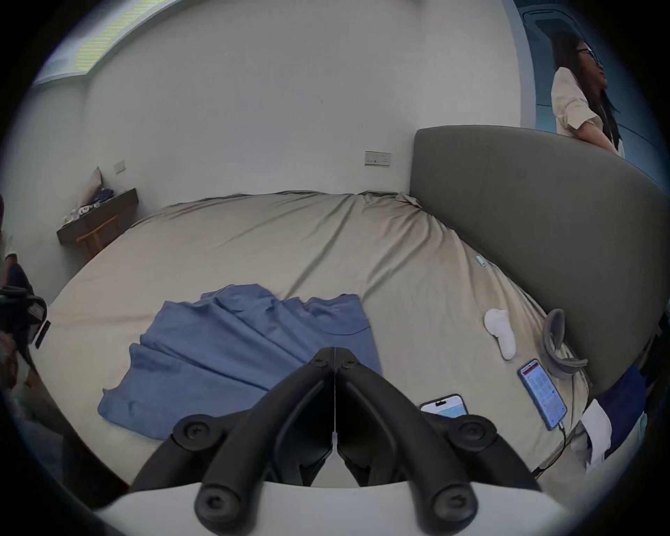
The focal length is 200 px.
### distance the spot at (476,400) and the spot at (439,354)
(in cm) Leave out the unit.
11.5

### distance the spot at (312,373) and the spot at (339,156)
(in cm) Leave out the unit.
134.1

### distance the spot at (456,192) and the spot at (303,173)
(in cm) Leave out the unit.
93.9

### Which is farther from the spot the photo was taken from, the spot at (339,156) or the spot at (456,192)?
spot at (339,156)

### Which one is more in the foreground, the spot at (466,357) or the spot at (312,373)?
spot at (312,373)

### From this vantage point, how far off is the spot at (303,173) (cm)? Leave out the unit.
121.9

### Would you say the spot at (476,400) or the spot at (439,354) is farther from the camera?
spot at (439,354)

